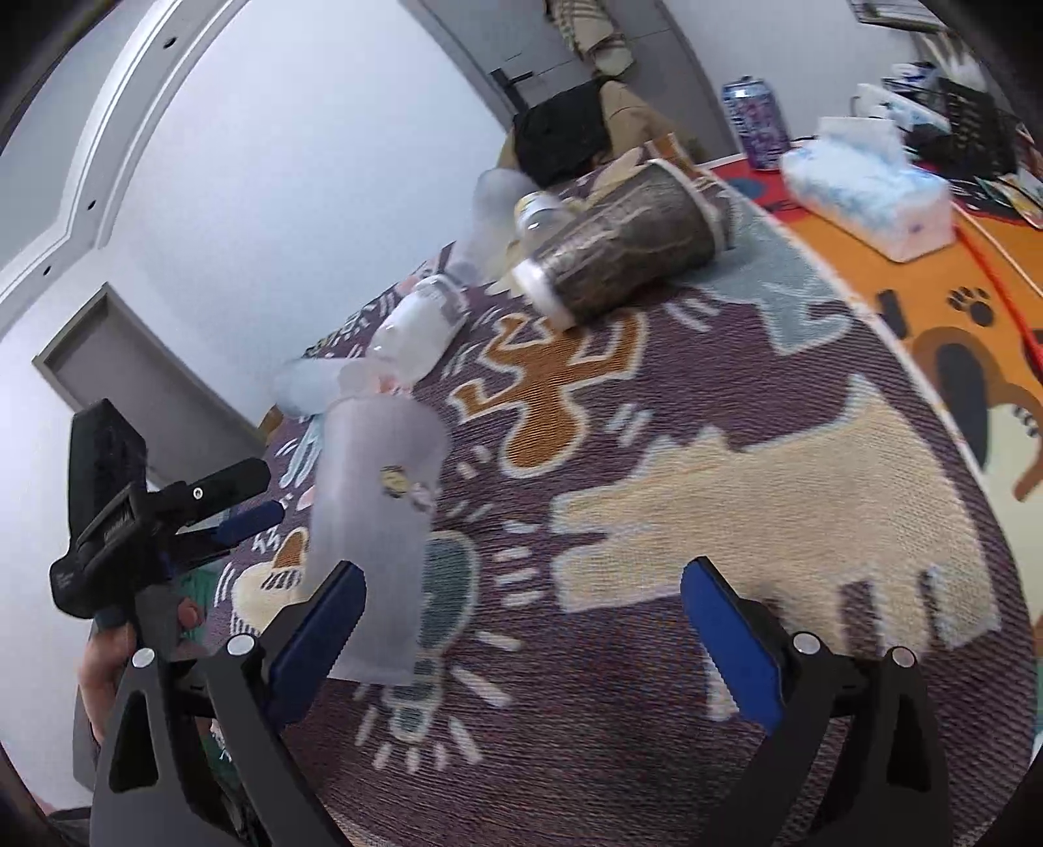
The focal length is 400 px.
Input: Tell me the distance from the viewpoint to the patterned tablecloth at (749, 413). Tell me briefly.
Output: Looks like 17.3 cm.
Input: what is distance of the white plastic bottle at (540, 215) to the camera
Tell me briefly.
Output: About 34.8 cm.
